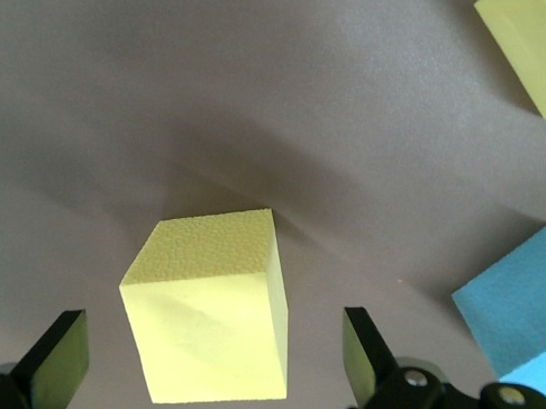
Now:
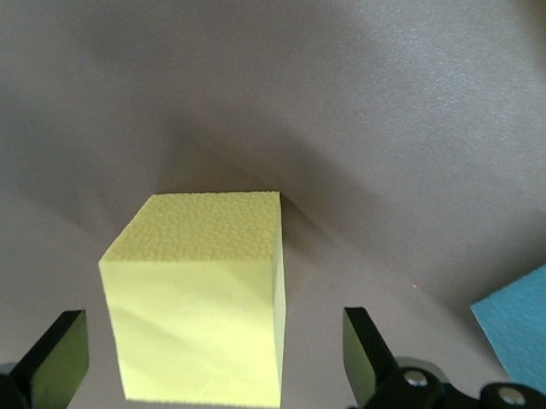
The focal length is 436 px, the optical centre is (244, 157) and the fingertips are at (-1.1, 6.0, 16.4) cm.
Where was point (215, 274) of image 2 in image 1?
[218, 287]
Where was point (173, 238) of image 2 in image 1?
[181, 259]
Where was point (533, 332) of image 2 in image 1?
[502, 312]
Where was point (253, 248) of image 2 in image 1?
[249, 262]
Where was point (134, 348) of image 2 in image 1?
[155, 358]
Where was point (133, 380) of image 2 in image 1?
[157, 385]
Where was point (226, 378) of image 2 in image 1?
[237, 376]
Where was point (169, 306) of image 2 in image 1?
[182, 318]
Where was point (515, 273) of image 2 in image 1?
[486, 261]
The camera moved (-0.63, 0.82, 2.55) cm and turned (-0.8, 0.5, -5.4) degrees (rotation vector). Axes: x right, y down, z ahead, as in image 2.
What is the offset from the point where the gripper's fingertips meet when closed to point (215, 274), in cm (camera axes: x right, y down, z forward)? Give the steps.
In image 1: (218, 287)
Lens distortion: small
With the camera's turn undone = (218, 287) rotated by (0.8, -0.5, 5.4) degrees = (203, 277)
Disparity in x = 203 - 215 = -12 px
Pixels from centre = 203 - 244 = -41 px
Depth = (focal length * move right - pixels from centre * move ahead) / disparity = (436 * (-0.63) - (-41) * 2.55) / (-12) = (-274.68 - (-104.55)) / (-12) = -170.13 / (-12) = 14.2 cm
Right of the camera = (x - centre x) * depth / focal length = (215 - 244) * 14.2 / 436 = -0.9 cm
Down from the camera = (y - centre y) * depth / focal length = (274 - 157) * 14.2 / 436 = 3.8 cm
From the fingertips = (right, down, depth) - fingertips = (-0.9, 3.8, 14.2) - (-1.1, 6.0, 16.4) = (0.2, -2.2, -2.2) cm
If I closed now, would that point be between the fingertips? no
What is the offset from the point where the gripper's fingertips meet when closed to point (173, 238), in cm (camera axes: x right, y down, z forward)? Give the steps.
In image 1: (181, 259)
Lens distortion: small
With the camera's turn undone = (181, 259) rotated by (0.8, -0.5, 5.4) degrees = (168, 246)
Disparity in y = 246 - 238 = 8 px, too small to triangulate
Estimated depth: about 16.3 cm
Right of the camera = (x - centre x) * depth / focal length = (173 - 244) * 16.3 / 436 = -2.7 cm
Down from the camera = (y - centre y) * depth / focal length = (238 - 157) * 16.3 / 436 = 3.0 cm
From the fingertips = (right, down, depth) - fingertips = (-2.7, 3.0, 16.3) - (-1.1, 6.0, 16.4) = (-1.6, -3.0, -0.1) cm
If I closed now, would that point be between the fingertips? no
